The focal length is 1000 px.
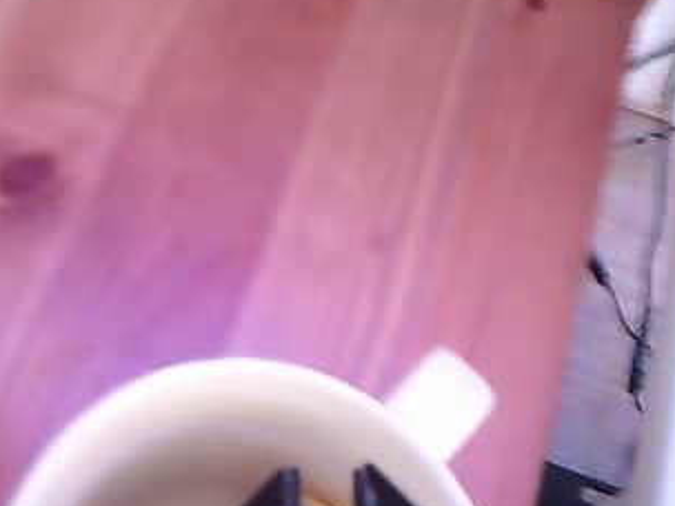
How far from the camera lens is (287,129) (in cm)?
27.8

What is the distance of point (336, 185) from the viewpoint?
0.275 m

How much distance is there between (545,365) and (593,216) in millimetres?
49

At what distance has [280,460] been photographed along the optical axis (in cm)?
18.1

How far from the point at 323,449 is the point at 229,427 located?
0.017 meters

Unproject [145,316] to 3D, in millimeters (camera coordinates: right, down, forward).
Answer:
(-48, 16, 248)

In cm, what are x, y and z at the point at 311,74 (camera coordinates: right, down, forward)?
(-0.7, -5.1, 28.7)

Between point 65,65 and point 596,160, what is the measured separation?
0.505 feet

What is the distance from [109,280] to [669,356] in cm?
15.3

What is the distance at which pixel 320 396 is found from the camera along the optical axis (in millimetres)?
169

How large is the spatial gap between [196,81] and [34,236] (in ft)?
0.209

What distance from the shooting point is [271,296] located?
25.9 cm

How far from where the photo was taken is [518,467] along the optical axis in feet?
0.843

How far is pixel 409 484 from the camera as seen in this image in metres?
0.171

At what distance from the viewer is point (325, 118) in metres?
0.283

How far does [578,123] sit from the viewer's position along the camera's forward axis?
0.993 ft

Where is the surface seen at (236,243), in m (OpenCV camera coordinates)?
(-0.027, -0.003, 0.262)

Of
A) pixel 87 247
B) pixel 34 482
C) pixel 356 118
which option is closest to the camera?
pixel 34 482

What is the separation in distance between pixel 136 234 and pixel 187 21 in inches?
2.66

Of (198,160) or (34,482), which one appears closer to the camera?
(34,482)

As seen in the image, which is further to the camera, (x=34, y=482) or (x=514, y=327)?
(x=514, y=327)

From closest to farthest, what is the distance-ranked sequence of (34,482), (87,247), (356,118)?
(34,482) → (87,247) → (356,118)

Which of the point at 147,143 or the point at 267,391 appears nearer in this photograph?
the point at 267,391
